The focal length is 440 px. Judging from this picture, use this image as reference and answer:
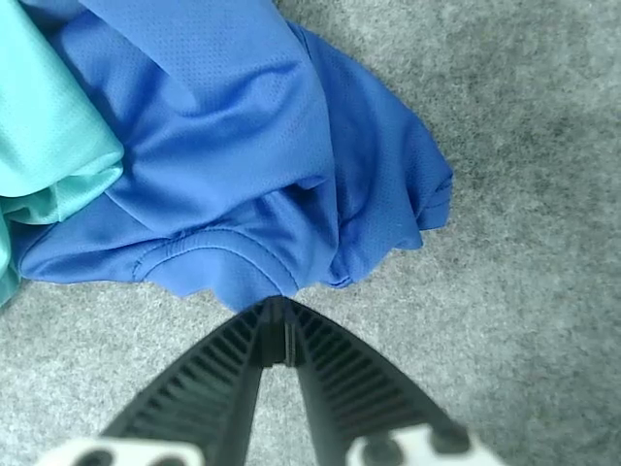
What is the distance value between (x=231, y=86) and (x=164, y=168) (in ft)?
0.185

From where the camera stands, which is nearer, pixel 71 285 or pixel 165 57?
pixel 165 57

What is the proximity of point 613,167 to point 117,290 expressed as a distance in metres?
0.230

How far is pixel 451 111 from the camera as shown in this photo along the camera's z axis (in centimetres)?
18.5

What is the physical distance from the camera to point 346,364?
0.101 metres

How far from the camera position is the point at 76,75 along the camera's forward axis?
14.9 cm

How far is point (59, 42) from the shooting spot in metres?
0.143

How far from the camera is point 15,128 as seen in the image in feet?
0.483

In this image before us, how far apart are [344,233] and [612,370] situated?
0.430 ft

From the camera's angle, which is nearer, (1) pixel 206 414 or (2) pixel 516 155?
(1) pixel 206 414

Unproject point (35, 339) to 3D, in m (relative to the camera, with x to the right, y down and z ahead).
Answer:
(-0.144, 0.055, 0.231)

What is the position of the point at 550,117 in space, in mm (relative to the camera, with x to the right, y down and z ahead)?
(99, -47, 179)

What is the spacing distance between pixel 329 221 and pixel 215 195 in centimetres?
4.5

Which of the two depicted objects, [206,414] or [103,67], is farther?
[103,67]

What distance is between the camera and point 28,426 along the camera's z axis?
0.239 m

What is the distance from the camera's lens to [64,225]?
20.1 centimetres

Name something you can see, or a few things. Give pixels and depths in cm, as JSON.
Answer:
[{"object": "teal shirt", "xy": [49, 136], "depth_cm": 15.2}, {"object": "blue shirt", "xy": [253, 146], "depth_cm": 15.6}]

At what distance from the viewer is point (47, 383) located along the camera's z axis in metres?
0.234
